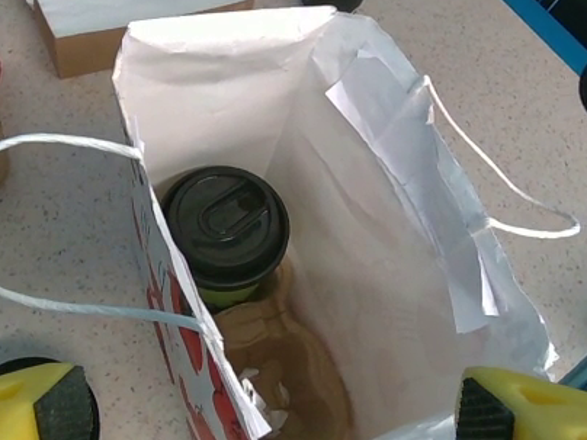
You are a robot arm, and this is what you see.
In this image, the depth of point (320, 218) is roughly 40 centimeters.
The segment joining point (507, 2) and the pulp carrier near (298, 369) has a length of 61 centimeters.
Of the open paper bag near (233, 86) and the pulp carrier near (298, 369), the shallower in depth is the open paper bag.
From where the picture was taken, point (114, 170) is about 50 centimeters away.
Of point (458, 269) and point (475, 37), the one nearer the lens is point (458, 269).
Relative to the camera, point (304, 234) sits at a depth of 43 centimeters.
